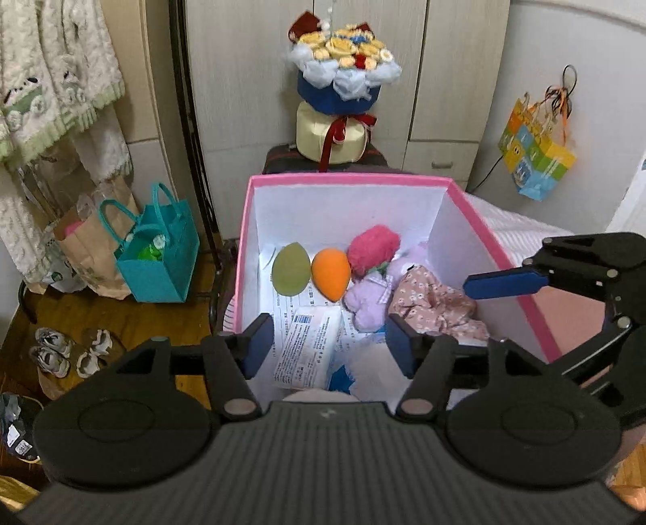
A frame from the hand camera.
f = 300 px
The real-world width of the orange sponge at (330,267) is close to 4.0 centimetres.
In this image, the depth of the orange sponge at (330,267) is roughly 29.4 centimetres.
